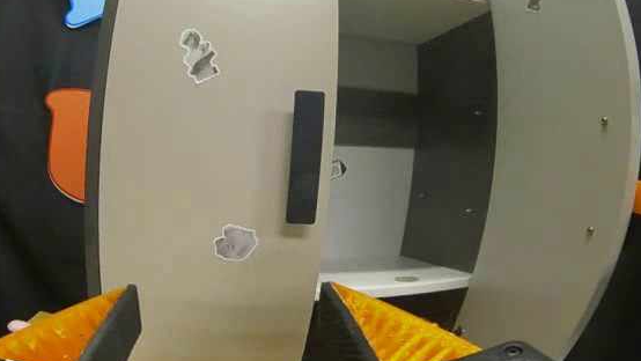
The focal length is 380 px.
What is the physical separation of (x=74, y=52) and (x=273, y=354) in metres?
0.759

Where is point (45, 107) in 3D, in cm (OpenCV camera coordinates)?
(-57.6, -16.2, 61.0)

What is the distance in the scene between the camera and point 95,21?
629 millimetres

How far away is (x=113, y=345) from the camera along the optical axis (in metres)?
0.104

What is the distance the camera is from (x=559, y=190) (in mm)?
338

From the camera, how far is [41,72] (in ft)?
1.956

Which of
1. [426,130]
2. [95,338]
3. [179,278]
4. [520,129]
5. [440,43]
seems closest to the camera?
[95,338]

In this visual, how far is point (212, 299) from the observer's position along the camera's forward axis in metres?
0.367

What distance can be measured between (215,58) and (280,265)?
24.8cm

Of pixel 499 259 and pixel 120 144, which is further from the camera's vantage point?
pixel 499 259

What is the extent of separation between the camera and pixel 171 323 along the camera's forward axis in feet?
1.189

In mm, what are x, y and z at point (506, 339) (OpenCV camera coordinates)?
(243, 231, 385)

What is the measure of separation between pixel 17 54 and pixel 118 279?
65.5 cm

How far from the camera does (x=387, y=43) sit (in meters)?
0.651

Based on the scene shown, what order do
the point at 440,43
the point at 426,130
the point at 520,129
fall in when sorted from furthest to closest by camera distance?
the point at 426,130 > the point at 440,43 > the point at 520,129

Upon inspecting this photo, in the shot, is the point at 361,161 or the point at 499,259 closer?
the point at 499,259

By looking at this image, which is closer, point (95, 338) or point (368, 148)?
point (95, 338)

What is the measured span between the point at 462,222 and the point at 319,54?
0.360 m

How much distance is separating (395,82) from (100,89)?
521mm

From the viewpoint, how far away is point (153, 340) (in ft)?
1.186

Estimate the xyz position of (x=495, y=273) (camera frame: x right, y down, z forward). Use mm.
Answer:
(232, 142, 433)

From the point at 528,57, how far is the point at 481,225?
0.838 ft

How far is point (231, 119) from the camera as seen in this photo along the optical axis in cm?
34.2
